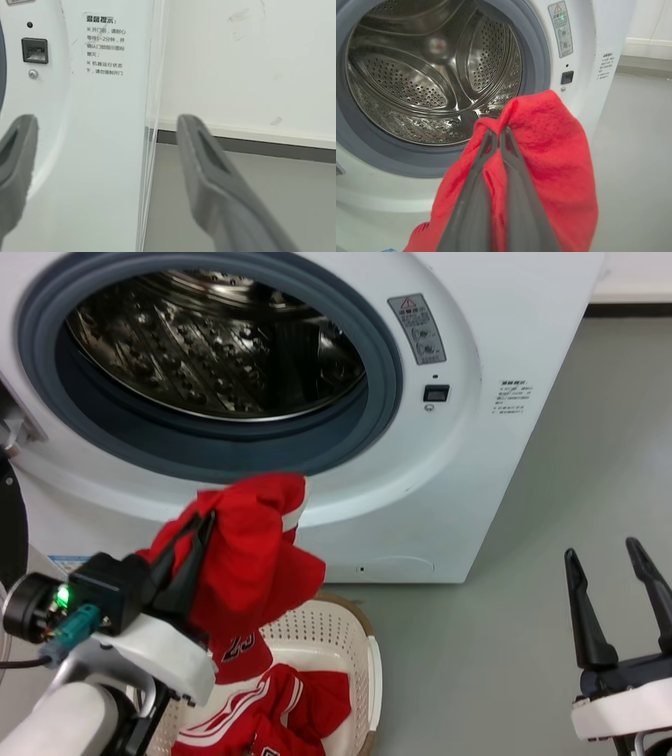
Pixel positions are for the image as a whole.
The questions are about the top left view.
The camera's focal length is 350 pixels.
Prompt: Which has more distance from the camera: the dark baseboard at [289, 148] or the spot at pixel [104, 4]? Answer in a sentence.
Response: In terms of distance to the camera, between the spot at pixel [104, 4] and the dark baseboard at [289, 148] the larger belongs to the dark baseboard at [289, 148].

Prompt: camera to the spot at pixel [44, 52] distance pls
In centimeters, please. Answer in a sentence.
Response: The distance from the camera to the spot at pixel [44, 52] is 29.1 centimeters.

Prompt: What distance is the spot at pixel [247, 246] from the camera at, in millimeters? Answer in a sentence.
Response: The spot at pixel [247, 246] is at a depth of 76 millimeters.

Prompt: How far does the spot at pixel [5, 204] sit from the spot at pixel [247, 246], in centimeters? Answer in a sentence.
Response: Between the spot at pixel [247, 246] and the spot at pixel [5, 204], the distance is 5.3 centimeters.

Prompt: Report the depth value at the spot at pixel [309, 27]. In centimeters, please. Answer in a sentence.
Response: The range from the camera to the spot at pixel [309, 27] is 85.8 centimeters.

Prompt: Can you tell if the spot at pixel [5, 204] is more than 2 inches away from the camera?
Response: yes

